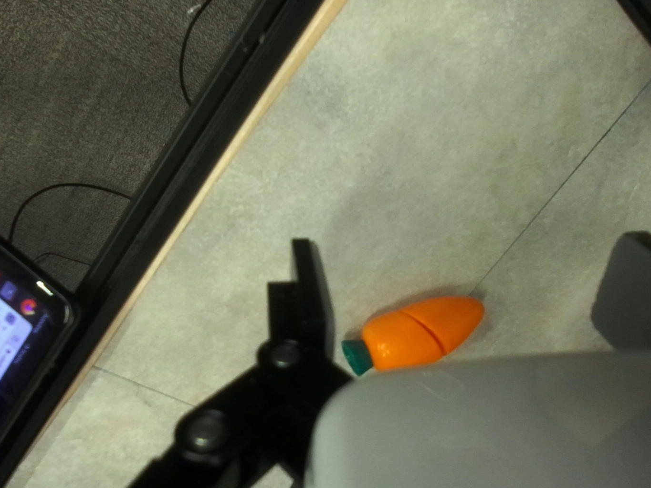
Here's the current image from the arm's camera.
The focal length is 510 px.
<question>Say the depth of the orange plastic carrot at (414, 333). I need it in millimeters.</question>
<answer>275 mm.</answer>
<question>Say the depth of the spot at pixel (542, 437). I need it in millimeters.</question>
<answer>73 mm.</answer>
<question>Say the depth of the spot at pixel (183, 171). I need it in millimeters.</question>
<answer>233 mm.</answer>
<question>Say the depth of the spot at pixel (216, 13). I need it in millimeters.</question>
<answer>936 mm.</answer>
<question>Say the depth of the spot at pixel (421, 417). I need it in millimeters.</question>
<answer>75 mm.</answer>
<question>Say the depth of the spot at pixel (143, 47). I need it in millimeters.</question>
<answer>922 mm.</answer>
